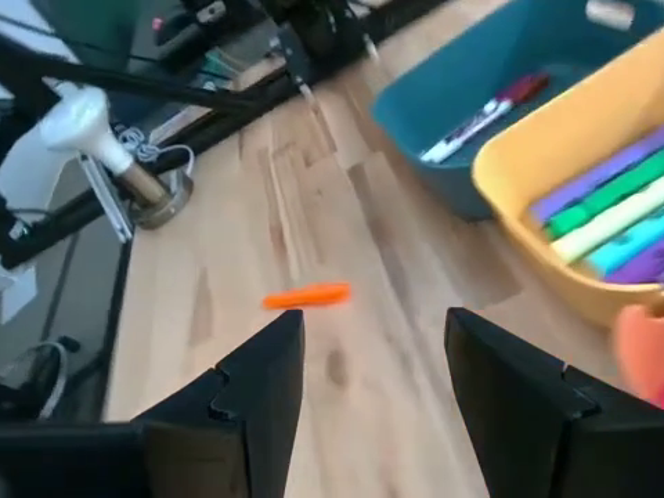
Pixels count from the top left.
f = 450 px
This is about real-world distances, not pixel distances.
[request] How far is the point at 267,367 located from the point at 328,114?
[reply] 21.4 in
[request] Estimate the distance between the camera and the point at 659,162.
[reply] 11.9 in
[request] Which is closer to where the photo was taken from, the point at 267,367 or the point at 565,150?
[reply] The point at 267,367
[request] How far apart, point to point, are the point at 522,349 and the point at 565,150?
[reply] 11.2 in
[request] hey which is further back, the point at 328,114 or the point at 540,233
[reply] The point at 328,114
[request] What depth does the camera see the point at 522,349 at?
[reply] 3.2 in
